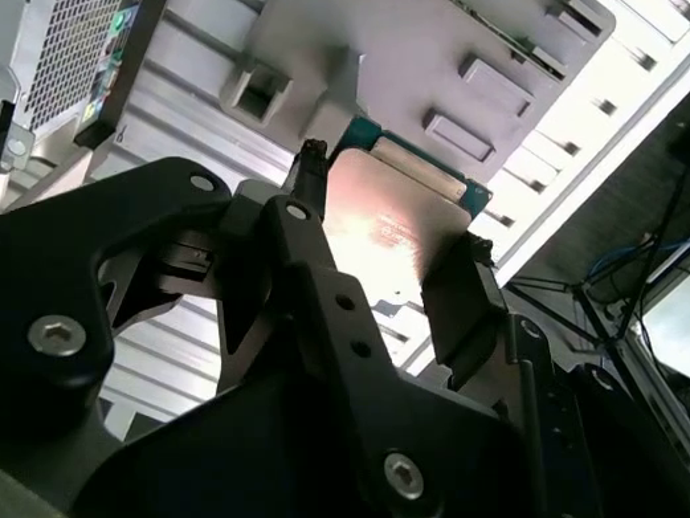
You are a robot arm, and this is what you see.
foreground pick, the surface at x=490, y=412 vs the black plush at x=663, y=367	No black plush visible
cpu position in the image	x=382, y=225
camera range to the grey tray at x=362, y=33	372 millimeters
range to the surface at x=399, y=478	62 millimeters
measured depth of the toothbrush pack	Not found
